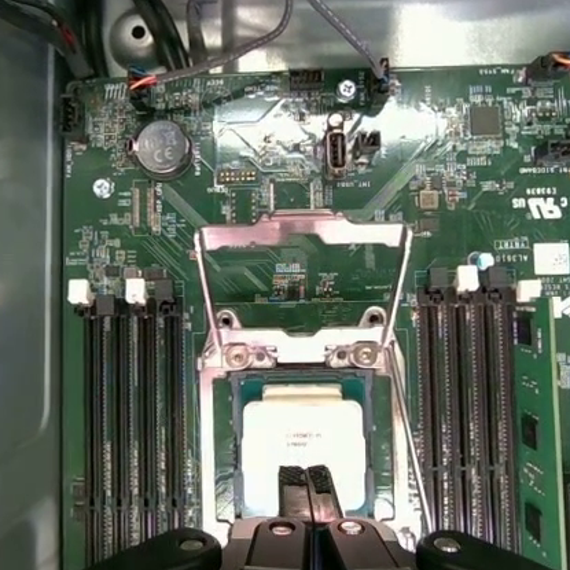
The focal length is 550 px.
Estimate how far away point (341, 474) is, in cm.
18.9
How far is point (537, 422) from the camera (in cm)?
17.7
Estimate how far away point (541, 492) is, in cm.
17.5
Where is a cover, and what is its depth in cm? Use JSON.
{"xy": [256, 235], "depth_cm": 15.1}
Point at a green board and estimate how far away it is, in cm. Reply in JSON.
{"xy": [485, 198], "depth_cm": 20.4}
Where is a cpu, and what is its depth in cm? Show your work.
Pixel: (301, 434)
Opposite edges: (241, 451), (366, 446)
Span in pixels = √((366 - 241)² + (451 - 446)²) = 125 px
Real span ≈ 4.4 cm
Depth = focal length · real span / span in pixels = 550 · 4.4 / 125 = 19.4 cm
